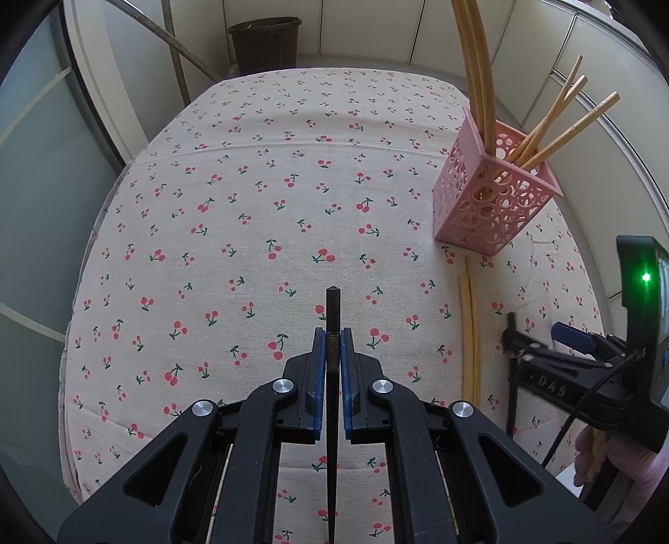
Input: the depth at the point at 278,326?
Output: 18.1 centimetres.
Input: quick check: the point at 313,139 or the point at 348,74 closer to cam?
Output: The point at 313,139.
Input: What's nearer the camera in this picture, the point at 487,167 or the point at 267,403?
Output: The point at 267,403.
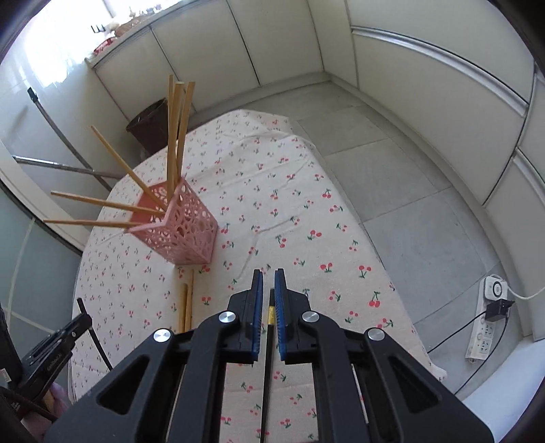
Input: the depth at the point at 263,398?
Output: 16.5 centimetres.
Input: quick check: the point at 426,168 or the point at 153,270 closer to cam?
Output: The point at 153,270.
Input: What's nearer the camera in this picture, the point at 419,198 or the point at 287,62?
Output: The point at 419,198.
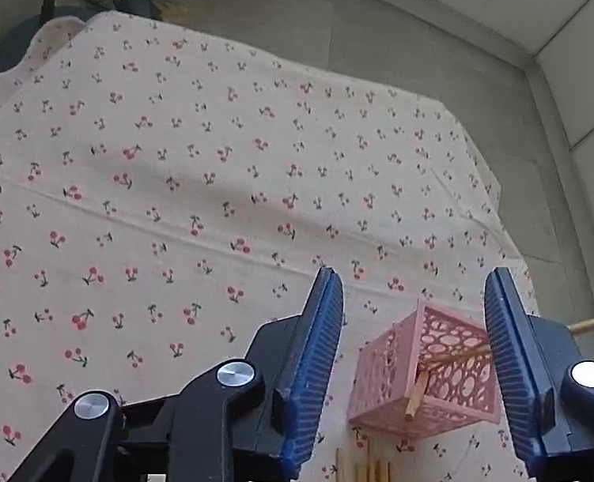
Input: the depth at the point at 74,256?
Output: 36.2 centimetres.
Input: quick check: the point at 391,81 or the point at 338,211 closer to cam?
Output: The point at 338,211.
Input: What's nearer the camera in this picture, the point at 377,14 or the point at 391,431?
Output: The point at 391,431.
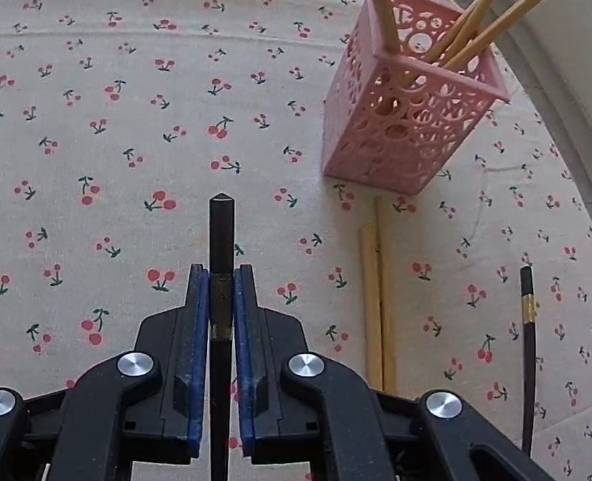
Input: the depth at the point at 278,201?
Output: 26.0 centimetres.
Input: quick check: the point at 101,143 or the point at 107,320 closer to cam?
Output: The point at 107,320.
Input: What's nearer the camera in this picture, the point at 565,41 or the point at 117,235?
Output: The point at 117,235.
